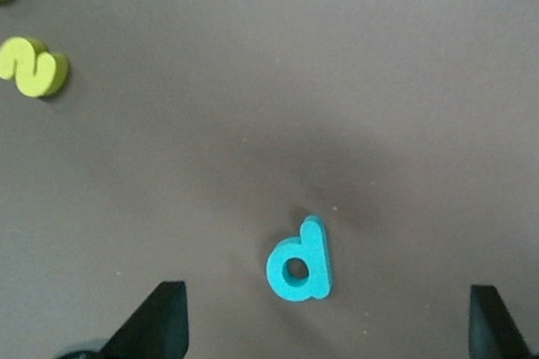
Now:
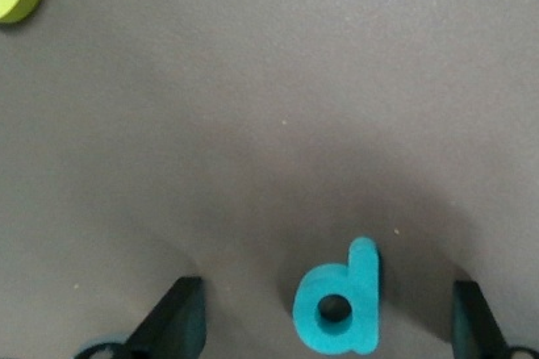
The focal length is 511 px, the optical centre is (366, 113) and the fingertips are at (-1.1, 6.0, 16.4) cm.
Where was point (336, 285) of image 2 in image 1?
[295, 251]
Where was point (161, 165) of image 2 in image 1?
[164, 180]
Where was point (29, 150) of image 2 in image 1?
[73, 181]
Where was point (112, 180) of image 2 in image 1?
[131, 195]
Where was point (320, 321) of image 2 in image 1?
[286, 278]
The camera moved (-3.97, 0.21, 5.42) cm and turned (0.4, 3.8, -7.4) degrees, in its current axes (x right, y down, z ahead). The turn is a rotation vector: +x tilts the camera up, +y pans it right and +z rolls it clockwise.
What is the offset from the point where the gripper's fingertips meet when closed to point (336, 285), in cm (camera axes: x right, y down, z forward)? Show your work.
In image 1: (295, 251)
Lens distortion: small
With the camera's turn undone = (295, 251) rotated by (-0.4, -3.8, 7.4) degrees = (242, 244)
Parallax in x = 242 - 336 = -94 px
Pixels from centre = 242 - 366 = -124 px
Depth = (focal length · move right - pixels from centre · move ahead) / parallax = (511 · (-3.97) - (-124) · 5.42) / (-94) = (-2028.67 - (-672.08)) / (-94) = -1356.59 / (-94) = 14.4 cm
Right of the camera = (x - centre x) · depth / focal length = (336 - 366) · 14.4 / 511 = -0.8 cm
Down from the camera = (y - centre y) · depth / focal length = (285 - 113) · 14.4 / 511 = 4.8 cm
Offset = (right, down, depth) - fingertips = (-0.8, 4.8, 14.4) - (-1.1, 6.0, 16.4) = (0.3, -1.2, -2.0) cm
Between the fingers? maybe
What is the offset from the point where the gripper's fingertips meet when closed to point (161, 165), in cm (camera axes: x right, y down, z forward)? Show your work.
In image 1: (164, 180)
Lens distortion: small
With the camera's turn undone = (164, 180) rotated by (-0.4, -3.8, 7.4) degrees = (116, 156)
Parallax in x = 116 - 161 = -45 px
Pixels from centre = 116 - 366 = -250 px
Depth = (focal length · move right - pixels from centre · move ahead) / parallax = (511 · (-3.97) - (-250) · 5.42) / (-45) = (-2028.67 - (-1355)) / (-45) = -673.67 / (-45) = 15.0 cm
Right of the camera = (x - centre x) · depth / focal length = (161 - 366) · 15.0 / 511 = -6.0 cm
Down from the camera = (y - centre y) · depth / focal length = (165 - 113) · 15.0 / 511 = 1.5 cm
Offset = (right, down, depth) - fingertips = (-6.0, 1.5, 15.0) - (-1.1, 6.0, 16.4) = (-4.9, -4.5, -1.4) cm
Between the fingers? no
